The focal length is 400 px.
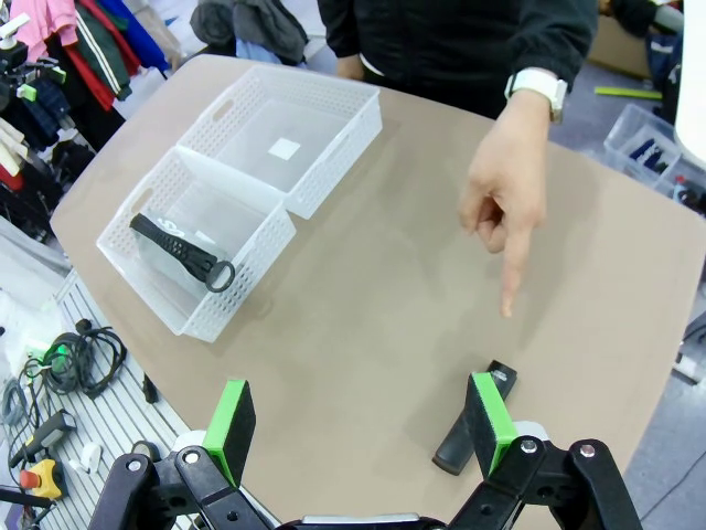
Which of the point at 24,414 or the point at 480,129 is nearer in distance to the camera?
the point at 480,129

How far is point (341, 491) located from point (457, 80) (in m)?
0.65

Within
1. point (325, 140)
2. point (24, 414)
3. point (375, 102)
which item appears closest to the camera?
point (375, 102)

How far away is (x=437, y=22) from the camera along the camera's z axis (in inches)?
21.35

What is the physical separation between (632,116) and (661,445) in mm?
1351

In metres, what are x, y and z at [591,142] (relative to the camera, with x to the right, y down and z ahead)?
(1.072, -0.583, 1.524)

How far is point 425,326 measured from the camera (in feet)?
1.46

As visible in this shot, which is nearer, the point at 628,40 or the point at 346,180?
the point at 346,180

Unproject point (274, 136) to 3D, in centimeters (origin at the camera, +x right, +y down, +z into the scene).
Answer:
(-13.7, -23.4, 65.7)

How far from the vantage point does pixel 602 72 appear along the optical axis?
1690 mm

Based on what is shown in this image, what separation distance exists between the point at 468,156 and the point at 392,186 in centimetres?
11.6

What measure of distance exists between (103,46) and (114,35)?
80mm

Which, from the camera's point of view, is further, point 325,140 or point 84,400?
point 84,400

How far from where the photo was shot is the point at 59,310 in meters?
0.84

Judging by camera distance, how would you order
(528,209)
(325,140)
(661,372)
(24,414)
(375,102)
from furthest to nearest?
(24,414), (325,140), (375,102), (661,372), (528,209)

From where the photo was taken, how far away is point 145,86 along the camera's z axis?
100.87 inches

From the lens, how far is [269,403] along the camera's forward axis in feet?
1.48

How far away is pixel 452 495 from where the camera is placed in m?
0.35

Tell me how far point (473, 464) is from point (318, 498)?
0.17 metres

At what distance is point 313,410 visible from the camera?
436mm

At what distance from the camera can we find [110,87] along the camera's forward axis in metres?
1.47

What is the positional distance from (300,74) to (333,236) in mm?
298

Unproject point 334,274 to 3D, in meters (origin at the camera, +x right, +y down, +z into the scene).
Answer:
(-0.024, 0.002, 0.505)
